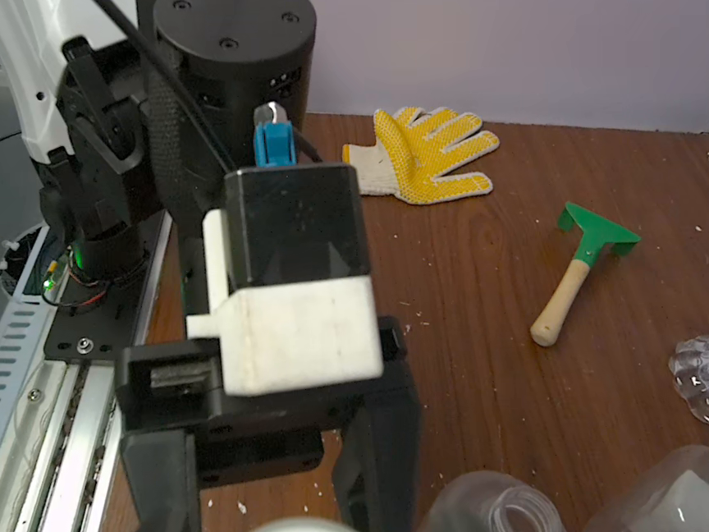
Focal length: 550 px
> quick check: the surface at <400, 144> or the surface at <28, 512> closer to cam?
the surface at <28, 512>
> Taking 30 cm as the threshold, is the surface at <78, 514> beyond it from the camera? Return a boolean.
true
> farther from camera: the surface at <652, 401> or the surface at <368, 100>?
the surface at <368, 100>
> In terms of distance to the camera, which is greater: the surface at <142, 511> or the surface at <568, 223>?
the surface at <568, 223>
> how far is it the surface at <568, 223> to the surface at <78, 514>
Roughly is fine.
approximately 53 cm
